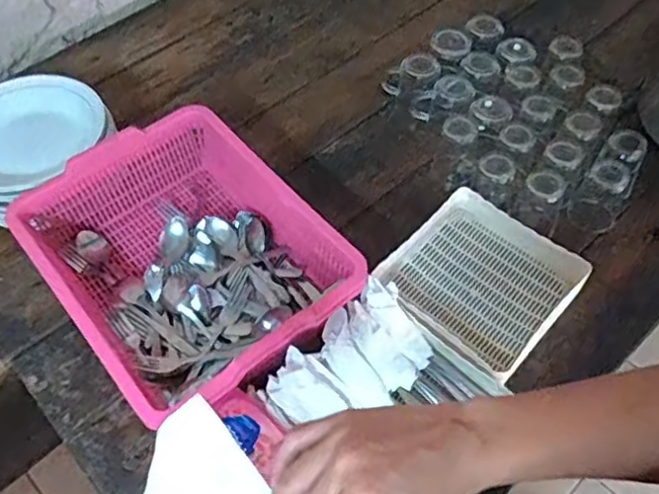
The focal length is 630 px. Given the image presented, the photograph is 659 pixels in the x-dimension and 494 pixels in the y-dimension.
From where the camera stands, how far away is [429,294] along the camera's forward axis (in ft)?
2.844

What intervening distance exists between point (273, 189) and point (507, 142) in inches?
13.71

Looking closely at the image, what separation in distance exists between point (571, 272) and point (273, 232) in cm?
41.0

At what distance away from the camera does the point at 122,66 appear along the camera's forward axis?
1186mm

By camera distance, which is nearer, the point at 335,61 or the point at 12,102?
the point at 12,102

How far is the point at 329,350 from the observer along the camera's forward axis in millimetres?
758

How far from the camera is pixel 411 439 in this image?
0.391 metres

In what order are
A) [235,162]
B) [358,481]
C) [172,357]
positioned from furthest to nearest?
[235,162], [172,357], [358,481]

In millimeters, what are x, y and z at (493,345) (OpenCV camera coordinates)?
(215, 129, 825)

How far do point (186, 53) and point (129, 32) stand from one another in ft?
0.575

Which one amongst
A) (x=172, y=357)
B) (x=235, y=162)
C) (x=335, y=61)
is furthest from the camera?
(x=335, y=61)

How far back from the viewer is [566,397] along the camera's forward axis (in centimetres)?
40.5

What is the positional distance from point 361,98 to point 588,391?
2.707 ft

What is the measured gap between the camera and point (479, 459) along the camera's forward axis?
1.275ft

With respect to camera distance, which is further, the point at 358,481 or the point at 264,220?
the point at 264,220

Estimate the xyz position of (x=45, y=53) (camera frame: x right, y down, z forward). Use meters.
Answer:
(-0.546, -0.372, 1.225)

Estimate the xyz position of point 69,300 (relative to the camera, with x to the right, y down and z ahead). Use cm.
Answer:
(-30.5, 6.3, 74.7)

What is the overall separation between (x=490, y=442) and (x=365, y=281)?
1.291ft

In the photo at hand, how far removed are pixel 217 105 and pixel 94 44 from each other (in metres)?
0.358

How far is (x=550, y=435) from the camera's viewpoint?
39.0cm

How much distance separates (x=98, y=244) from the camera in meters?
0.899

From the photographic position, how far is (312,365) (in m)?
0.741

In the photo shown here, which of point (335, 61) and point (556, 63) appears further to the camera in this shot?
point (335, 61)
